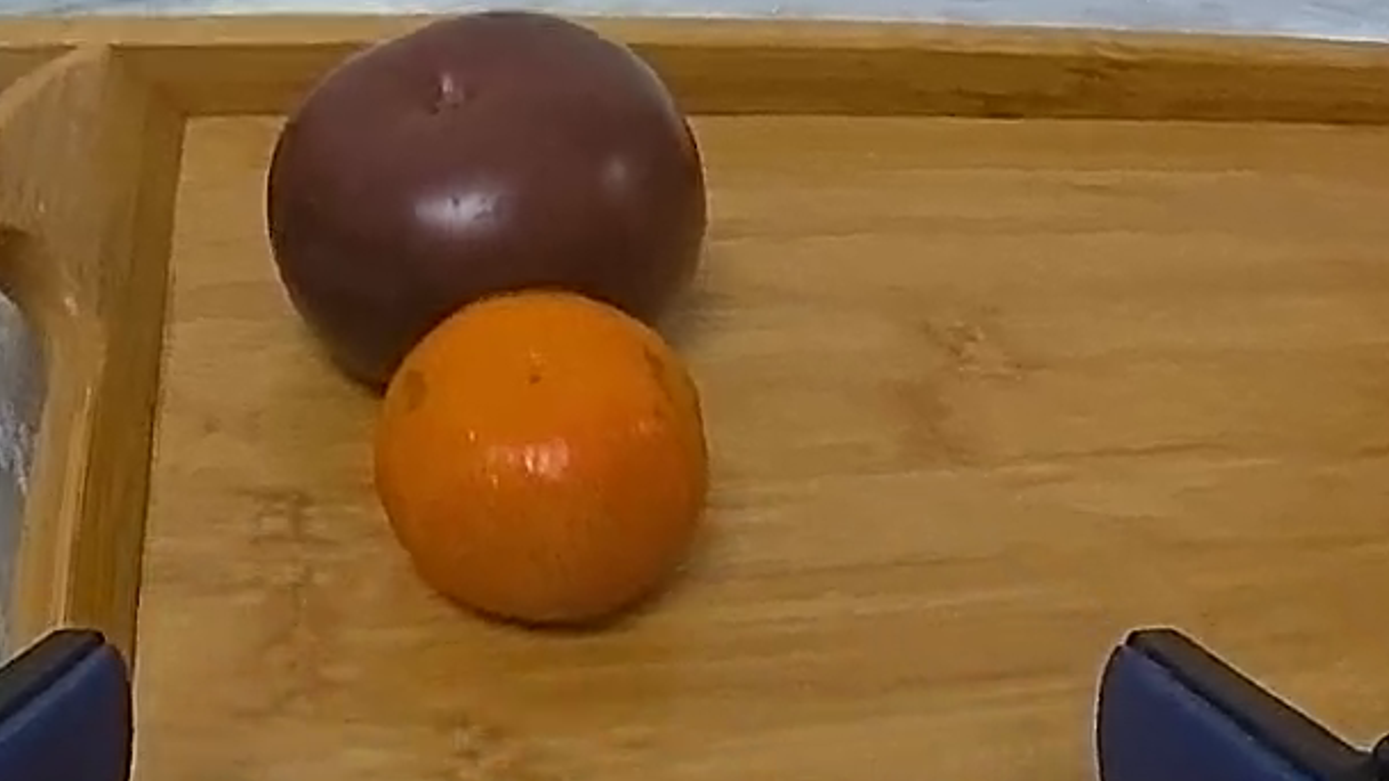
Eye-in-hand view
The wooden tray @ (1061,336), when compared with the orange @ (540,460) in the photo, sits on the right.
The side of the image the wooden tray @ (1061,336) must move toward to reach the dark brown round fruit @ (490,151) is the left.
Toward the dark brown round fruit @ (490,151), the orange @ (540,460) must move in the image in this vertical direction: up.
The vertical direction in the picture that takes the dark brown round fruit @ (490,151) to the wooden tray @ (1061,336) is down.
